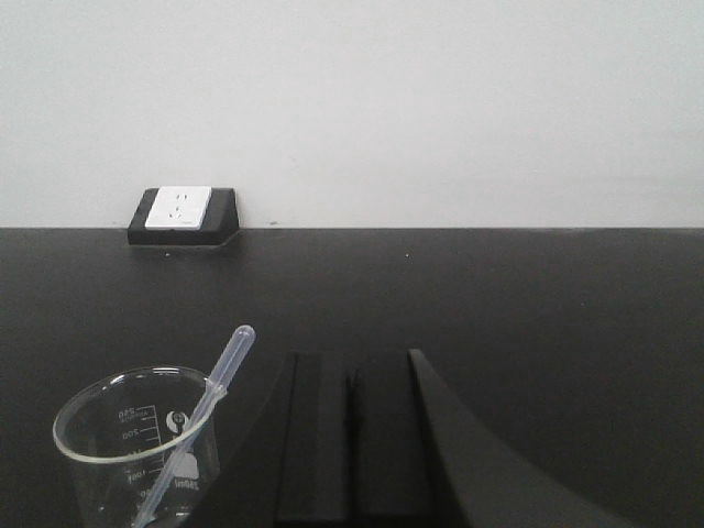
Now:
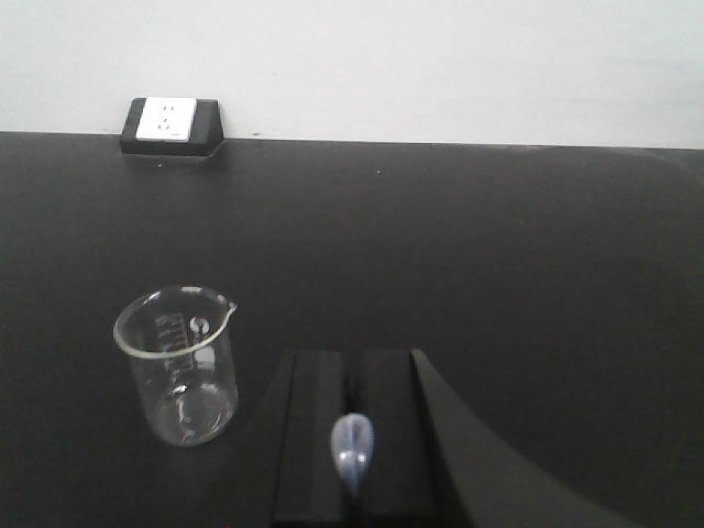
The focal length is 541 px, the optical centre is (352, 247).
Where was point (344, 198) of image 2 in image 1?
[370, 282]
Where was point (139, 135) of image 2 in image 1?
[148, 224]
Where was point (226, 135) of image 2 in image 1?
[241, 225]
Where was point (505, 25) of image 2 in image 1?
[538, 101]
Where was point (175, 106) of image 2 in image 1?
[189, 194]
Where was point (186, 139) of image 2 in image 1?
[198, 226]
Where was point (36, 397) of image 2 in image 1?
out of view
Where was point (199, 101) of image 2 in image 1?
[214, 189]
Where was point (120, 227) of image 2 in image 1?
[111, 316]
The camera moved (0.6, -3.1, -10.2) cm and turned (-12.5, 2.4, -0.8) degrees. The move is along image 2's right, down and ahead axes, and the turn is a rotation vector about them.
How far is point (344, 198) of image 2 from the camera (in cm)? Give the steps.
Same point in image 1: (370, 282)
Lens distortion: small
Corrected for the turn = (370, 282) rotated by (12.5, -2.4, 0.8) degrees = (348, 163)
Disparity in y = 163 − 198 = -35 px
Pixels from centre = 163 − 247 = -84 px
Depth = (focal length × move down − pixels from centre × move ahead) / disparity = (541 × (-3.1) − (-84) × (-10.2)) / (-35) = (-1677.1 − 856.8) / (-35) = -2533.9 / (-35) = 72.4 cm
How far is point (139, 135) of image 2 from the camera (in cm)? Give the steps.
Same point in image 1: (148, 224)
Lens distortion: small
Corrected for the turn = (148, 224) rotated by (12.5, -2.4, 0.8) degrees = (115, 98)
Disparity in y = 98 − 135 = -37 px
Pixels from centre = 98 − 247 = -149 px
Depth = (focal length × move down − pixels from centre × move ahead) / disparity = (541 × (-3.1) − (-149) × (-10.2)) / (-37) = (-1677.1 − 1519.8) / (-37) = -3196.9 / (-37) = 86.4 cm
